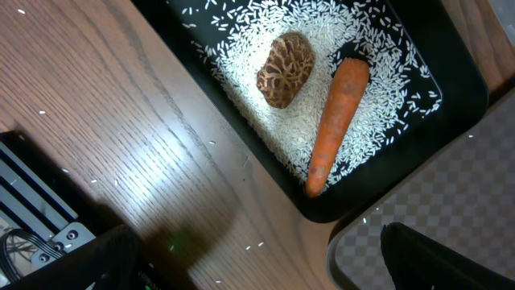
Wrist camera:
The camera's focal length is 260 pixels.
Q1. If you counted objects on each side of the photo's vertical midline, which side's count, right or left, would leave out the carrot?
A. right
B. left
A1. B. left

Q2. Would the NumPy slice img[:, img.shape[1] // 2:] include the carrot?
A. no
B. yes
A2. B. yes

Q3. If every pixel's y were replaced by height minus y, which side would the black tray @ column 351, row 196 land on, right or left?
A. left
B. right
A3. B. right

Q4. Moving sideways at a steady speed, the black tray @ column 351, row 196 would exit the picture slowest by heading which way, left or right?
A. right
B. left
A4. B. left

